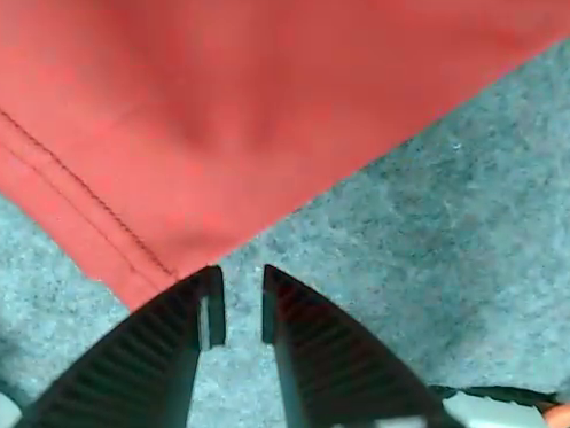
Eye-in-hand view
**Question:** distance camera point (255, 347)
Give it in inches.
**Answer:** 8.3 in

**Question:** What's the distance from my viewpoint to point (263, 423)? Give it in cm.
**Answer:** 23.6 cm

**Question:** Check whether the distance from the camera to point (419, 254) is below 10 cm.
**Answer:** no

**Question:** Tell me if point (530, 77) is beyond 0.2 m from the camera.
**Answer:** no

